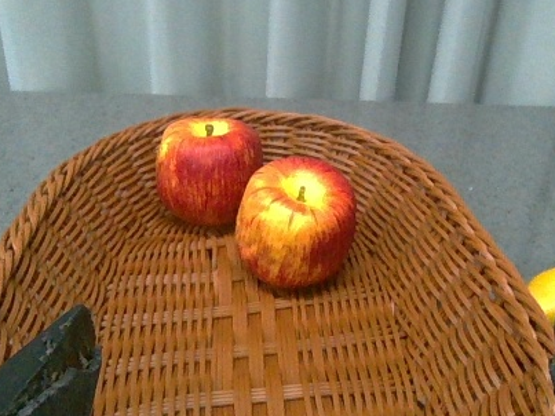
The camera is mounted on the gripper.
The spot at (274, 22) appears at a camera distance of 60.1 cm.
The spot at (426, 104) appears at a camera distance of 65.1 cm.
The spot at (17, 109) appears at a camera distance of 58.6 cm.
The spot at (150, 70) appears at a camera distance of 63.1 cm.
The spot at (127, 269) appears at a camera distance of 33.3 cm.
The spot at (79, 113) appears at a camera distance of 58.0 cm.
